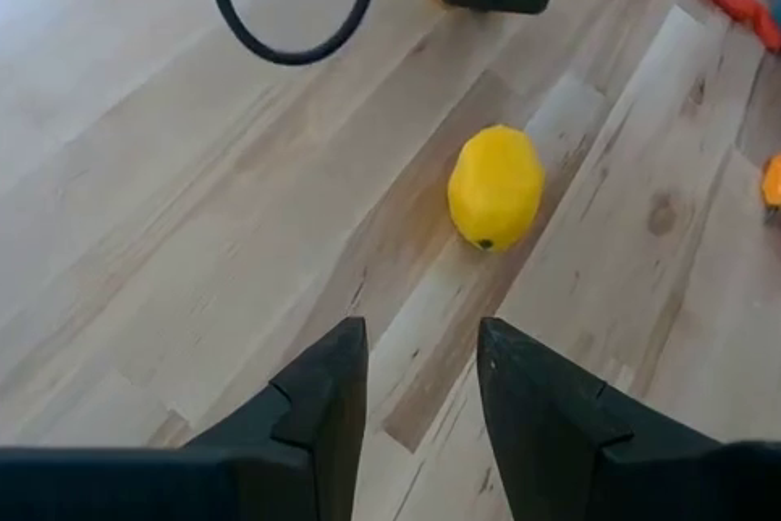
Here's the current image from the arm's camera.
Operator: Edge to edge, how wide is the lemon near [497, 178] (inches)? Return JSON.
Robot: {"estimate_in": 1.8}
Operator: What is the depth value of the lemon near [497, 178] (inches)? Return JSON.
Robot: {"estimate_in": 10.1}
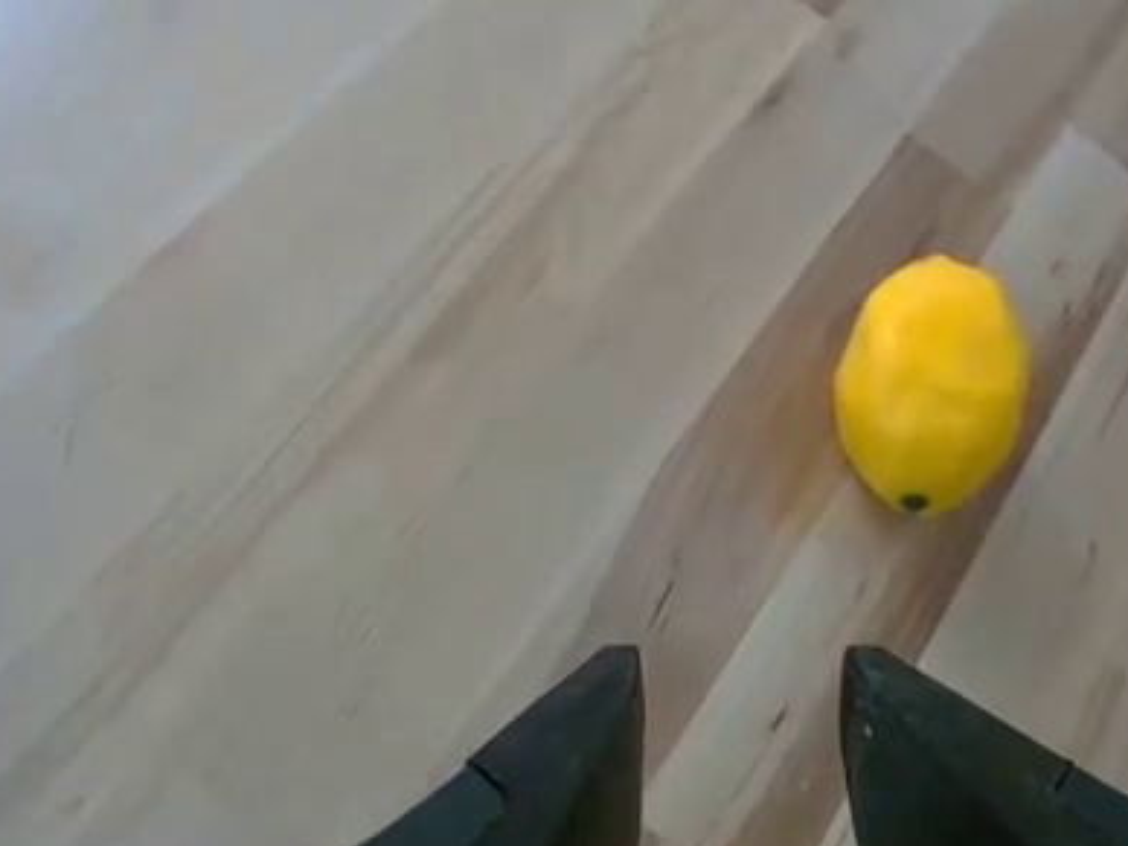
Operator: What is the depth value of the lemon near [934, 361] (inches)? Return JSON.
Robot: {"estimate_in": 9.0}
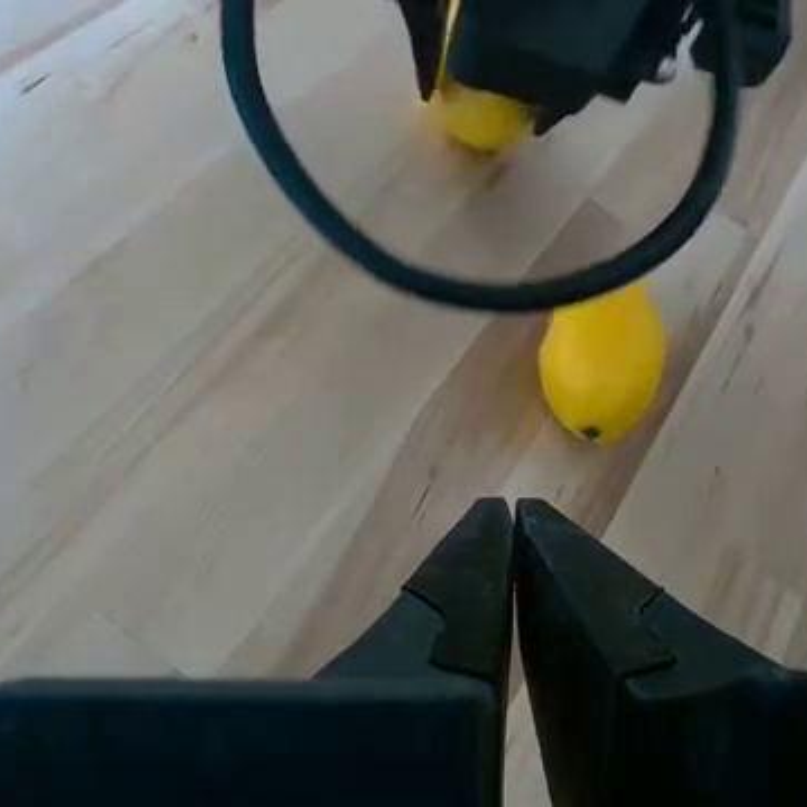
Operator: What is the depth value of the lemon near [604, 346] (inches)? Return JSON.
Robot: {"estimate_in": 10.5}
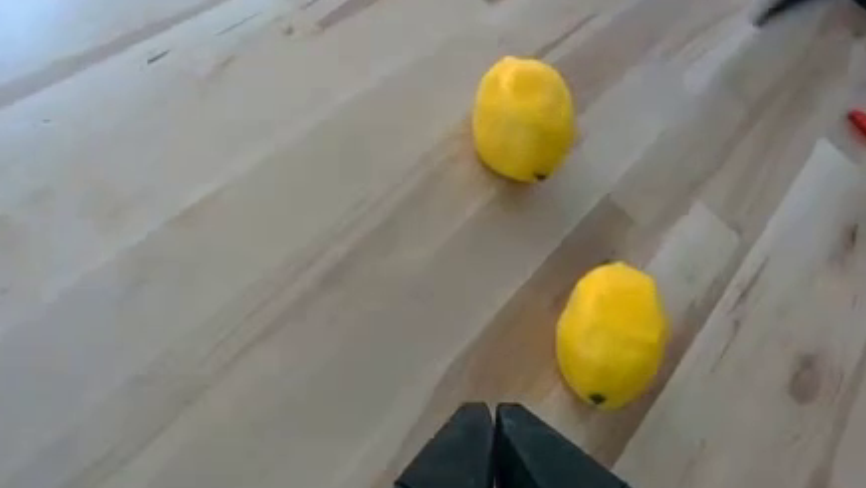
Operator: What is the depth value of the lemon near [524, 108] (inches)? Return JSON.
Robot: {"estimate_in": 12.5}
